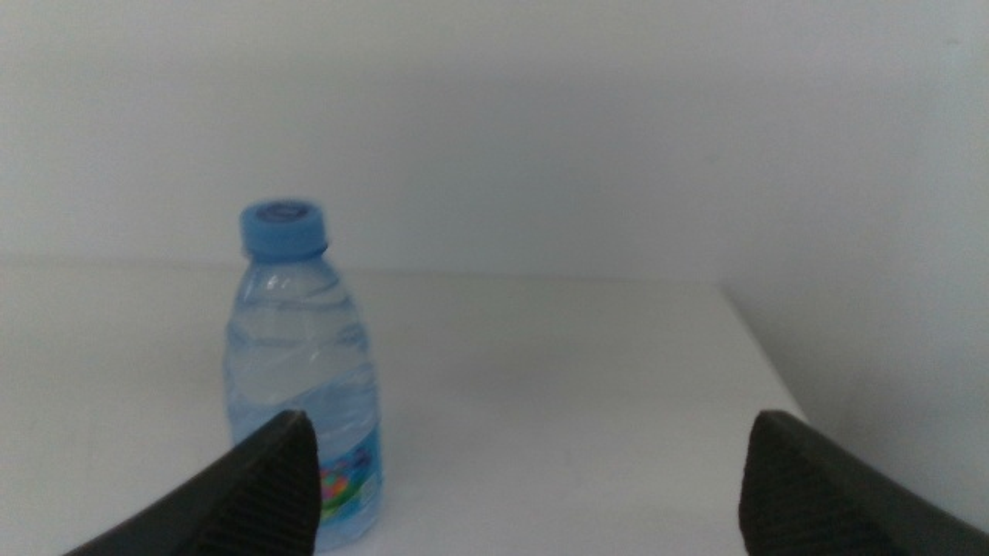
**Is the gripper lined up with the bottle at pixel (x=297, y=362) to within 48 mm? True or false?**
False.

